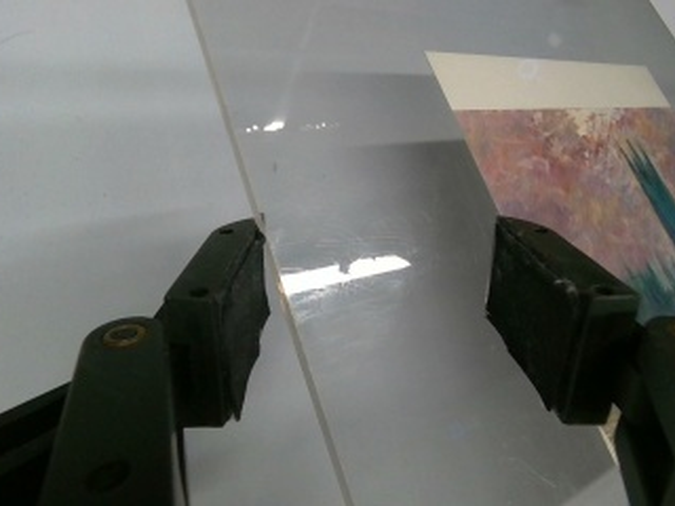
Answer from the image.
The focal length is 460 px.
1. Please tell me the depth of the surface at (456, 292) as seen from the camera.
0.168 meters.
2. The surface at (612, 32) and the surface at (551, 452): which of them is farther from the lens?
The surface at (612, 32).
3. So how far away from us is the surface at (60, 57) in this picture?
0.128 meters.
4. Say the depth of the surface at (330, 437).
0.133 meters.
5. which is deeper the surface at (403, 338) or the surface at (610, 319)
The surface at (403, 338).
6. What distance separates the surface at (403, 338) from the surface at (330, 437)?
0.040 meters.
